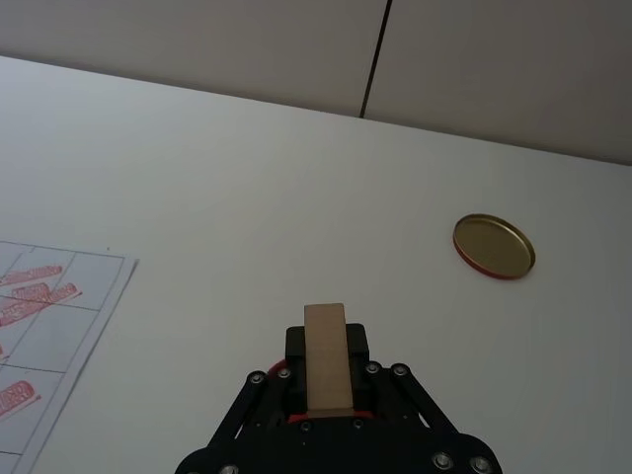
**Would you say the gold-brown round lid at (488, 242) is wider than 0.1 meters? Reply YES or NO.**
NO

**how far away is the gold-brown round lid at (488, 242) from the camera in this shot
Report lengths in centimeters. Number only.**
30.6

